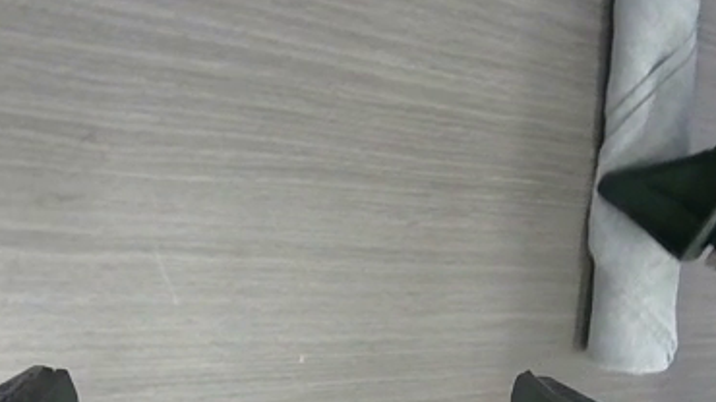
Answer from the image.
- claw tip to the cloth @ 631,339 distance: 39.6cm
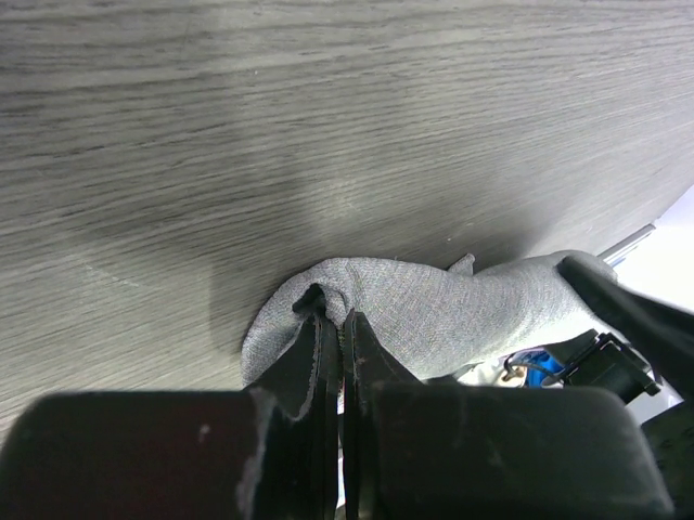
- claw tip to the cloth @ 439,320 distance: 4.9cm
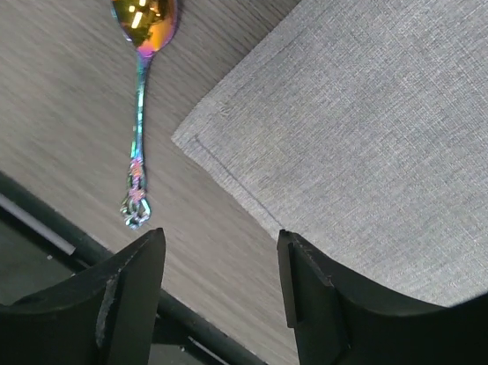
- claw tip to the utensil @ 144,12 distance: 11.2cm
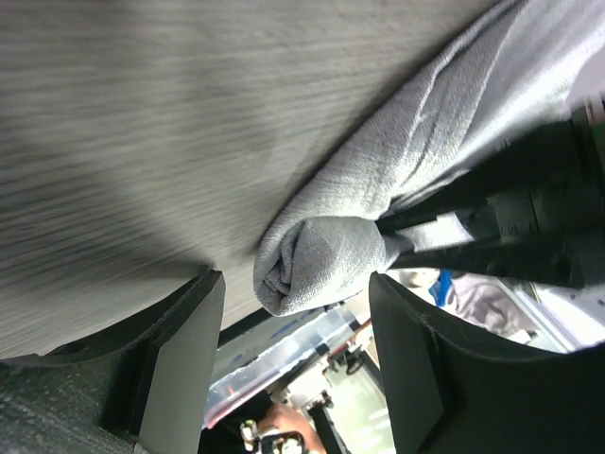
- claw tip to the cloth @ 501,80 distance: 13.1cm
